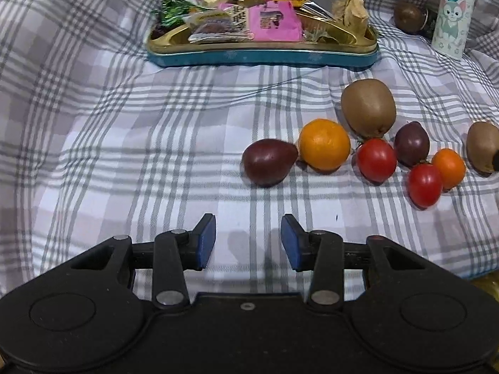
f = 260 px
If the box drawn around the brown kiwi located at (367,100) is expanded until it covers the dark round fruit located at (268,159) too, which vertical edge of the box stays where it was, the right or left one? right
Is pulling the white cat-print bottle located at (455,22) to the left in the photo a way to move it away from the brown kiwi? no
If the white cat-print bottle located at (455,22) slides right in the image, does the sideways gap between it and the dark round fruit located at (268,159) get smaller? no
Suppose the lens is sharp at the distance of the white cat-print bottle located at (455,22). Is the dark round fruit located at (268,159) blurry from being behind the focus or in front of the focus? in front of the focus
